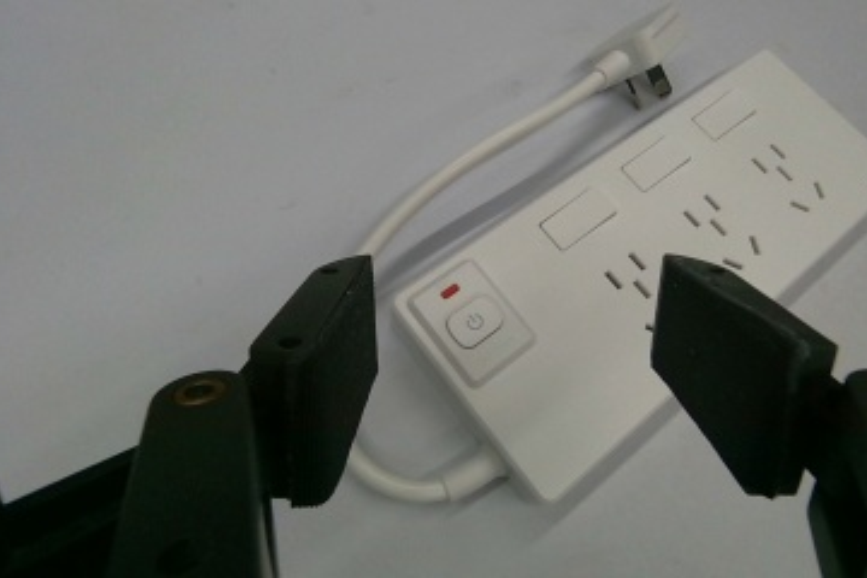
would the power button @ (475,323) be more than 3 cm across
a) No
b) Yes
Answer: a) No
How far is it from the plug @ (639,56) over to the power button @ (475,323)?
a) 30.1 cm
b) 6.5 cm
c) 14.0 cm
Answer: c) 14.0 cm
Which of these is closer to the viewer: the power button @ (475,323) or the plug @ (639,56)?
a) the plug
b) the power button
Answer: b) the power button
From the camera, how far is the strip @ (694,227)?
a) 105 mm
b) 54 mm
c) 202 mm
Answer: c) 202 mm
